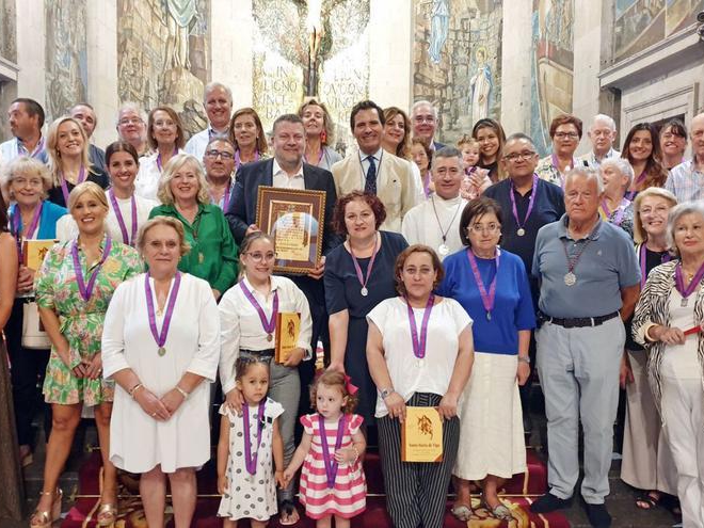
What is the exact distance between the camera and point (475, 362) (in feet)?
15.3

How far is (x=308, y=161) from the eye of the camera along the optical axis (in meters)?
6.29

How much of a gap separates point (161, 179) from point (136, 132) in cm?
229

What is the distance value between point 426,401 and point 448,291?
83 cm

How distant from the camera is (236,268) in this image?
5.07m

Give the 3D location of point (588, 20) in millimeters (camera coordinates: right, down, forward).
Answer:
(4774, -4929, 13268)

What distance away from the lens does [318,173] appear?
5.40 meters

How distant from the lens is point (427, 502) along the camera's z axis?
440cm

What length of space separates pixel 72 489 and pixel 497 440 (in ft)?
10.8

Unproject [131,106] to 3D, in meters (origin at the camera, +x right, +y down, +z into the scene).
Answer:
(-2.44, -1.75, 6.97)

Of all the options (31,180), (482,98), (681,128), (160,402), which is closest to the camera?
(160,402)

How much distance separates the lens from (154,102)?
16973 millimetres

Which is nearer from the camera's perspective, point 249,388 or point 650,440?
point 249,388

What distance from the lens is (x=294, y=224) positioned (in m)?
4.97

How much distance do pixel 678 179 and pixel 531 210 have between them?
5.63 feet

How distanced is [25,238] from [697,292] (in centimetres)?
489

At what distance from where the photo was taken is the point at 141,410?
13.4 ft

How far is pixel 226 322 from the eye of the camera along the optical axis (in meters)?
4.46

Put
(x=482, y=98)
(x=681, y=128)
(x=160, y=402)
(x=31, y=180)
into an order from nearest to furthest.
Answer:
(x=160, y=402)
(x=31, y=180)
(x=681, y=128)
(x=482, y=98)

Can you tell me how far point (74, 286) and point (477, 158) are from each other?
4.32 meters

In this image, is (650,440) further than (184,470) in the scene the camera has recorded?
Yes

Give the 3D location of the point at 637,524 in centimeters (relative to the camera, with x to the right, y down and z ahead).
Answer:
(212, 194, 489)
